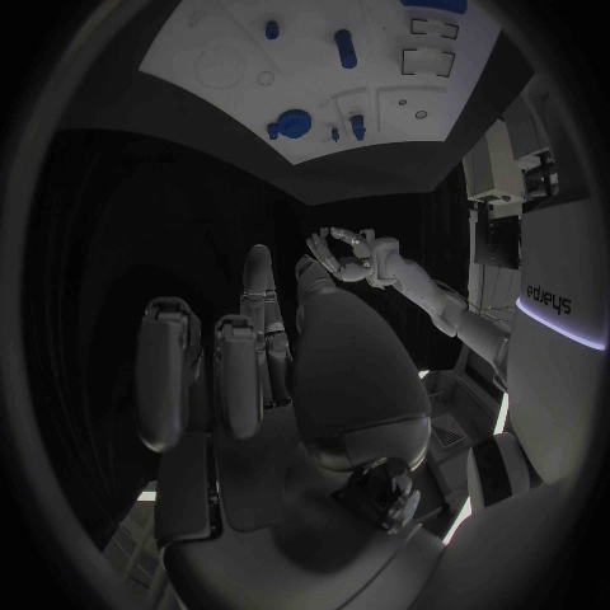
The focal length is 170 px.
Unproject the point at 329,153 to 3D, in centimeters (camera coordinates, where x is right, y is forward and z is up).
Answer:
(7.1, 35.5, 29.8)

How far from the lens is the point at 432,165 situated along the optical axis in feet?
1.182

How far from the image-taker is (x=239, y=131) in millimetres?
247

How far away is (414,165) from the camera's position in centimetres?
38.5

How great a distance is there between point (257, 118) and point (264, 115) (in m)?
0.015

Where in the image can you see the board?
(216, 65)

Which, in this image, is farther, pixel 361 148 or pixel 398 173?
pixel 398 173

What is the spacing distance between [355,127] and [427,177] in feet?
1.383

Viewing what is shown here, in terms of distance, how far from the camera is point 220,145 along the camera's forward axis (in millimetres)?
270

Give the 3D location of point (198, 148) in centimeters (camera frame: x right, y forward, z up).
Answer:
(-20.9, 25.6, 25.6)

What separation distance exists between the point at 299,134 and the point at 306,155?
0.124 metres

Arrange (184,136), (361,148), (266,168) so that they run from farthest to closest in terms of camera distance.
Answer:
(266,168) > (361,148) > (184,136)

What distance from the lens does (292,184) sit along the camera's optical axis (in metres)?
0.547

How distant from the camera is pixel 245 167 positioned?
379 millimetres

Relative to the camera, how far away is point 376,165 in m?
0.416

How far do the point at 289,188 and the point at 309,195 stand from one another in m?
0.124

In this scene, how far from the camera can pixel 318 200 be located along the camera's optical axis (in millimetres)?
744
